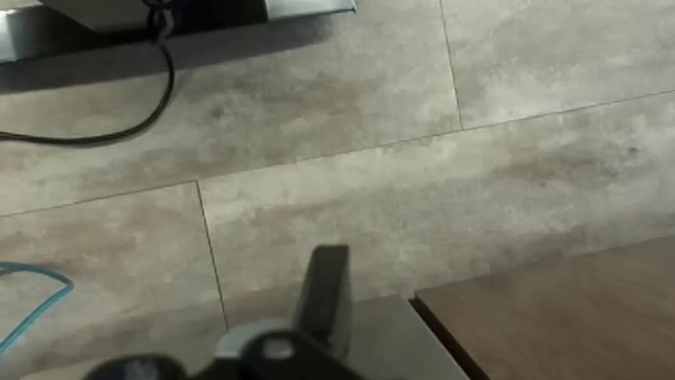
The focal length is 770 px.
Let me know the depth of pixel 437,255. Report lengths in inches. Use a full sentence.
The camera is separated from pixel 437,255 by 52.4 inches.
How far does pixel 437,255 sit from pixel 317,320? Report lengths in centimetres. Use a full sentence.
The Euclidean distance from pixel 317,320 to pixel 437,255 measures 121.9 centimetres.
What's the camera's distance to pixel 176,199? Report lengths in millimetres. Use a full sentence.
Pixel 176,199 has a depth from the camera of 1288 millimetres.
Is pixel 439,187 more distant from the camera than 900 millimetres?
yes
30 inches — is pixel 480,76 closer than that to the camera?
no
